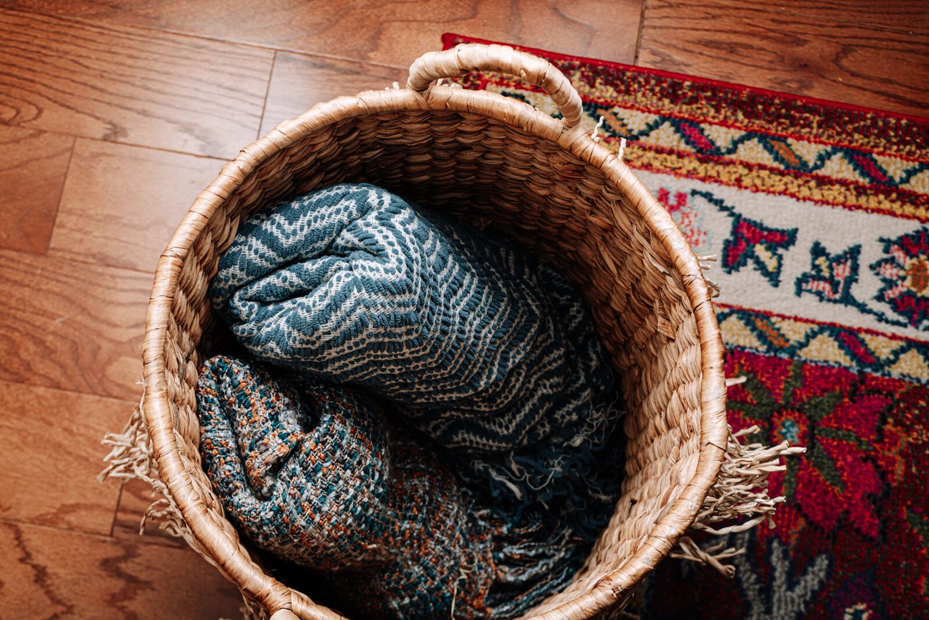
Input: distance the spot at pixel x=107, y=160 and the basket handle at x=500, y=65
Output: 21.2 in.
Input: What's the depth of the basket handle at x=500, y=65 in this frame?
Output: 27.6 in.
Input: What's the range from the camera to the blue and white patterned blanket at x=435, y=339?
Output: 30.8 in.
Input: distance from camera to the spot at pixel x=311, y=442?
Output: 30.5 in.
